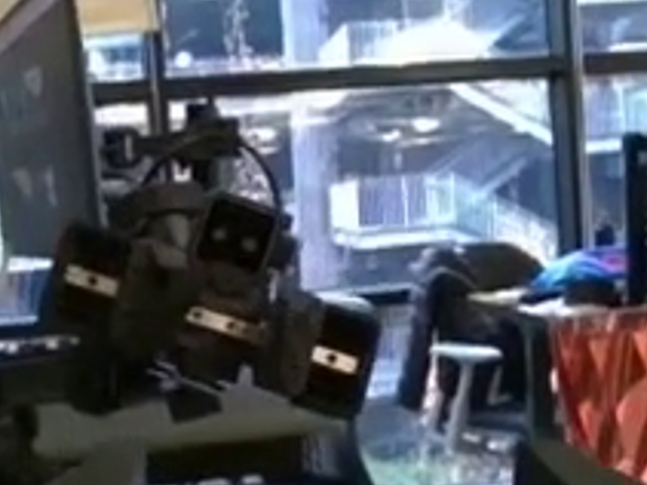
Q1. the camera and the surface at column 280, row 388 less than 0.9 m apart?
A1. yes

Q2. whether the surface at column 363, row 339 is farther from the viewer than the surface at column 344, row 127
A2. no

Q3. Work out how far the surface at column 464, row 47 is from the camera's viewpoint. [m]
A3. Close to 3.8 m.

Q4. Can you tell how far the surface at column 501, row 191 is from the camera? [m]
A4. Approximately 3.9 m.

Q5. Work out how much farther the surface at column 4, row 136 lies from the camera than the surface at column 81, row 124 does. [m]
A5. About 0.3 m.

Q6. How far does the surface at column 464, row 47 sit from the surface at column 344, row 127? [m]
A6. ~0.6 m

